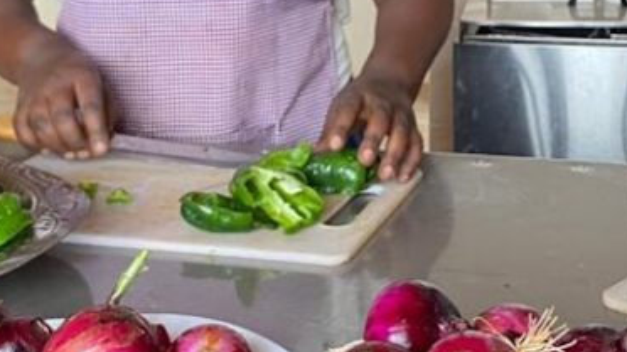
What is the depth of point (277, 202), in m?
1.474
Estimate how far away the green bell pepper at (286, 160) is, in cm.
154.3
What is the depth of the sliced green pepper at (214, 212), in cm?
143.9
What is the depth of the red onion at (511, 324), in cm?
98.1
